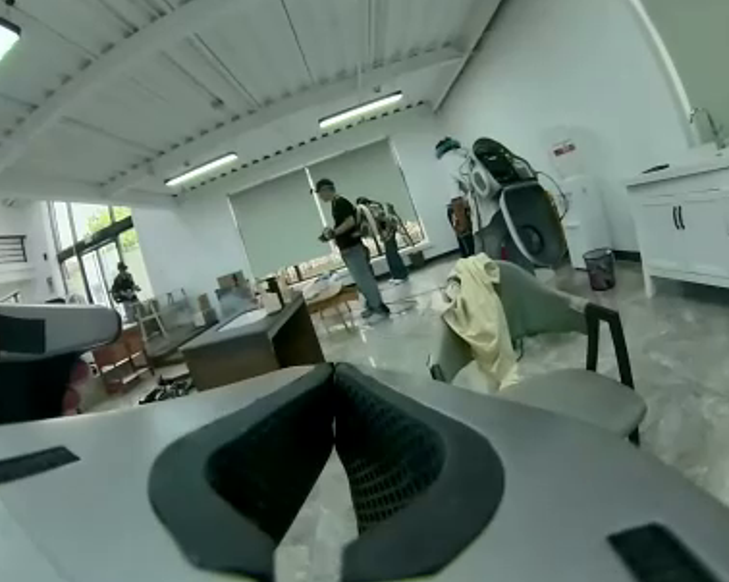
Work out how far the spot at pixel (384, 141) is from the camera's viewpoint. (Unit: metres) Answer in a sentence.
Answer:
I'd estimate 4.31 m.
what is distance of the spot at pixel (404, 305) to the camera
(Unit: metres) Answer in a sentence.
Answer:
The depth is 3.34 m.
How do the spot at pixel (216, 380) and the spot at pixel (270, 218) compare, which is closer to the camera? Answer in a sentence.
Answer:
That would be the spot at pixel (216, 380).
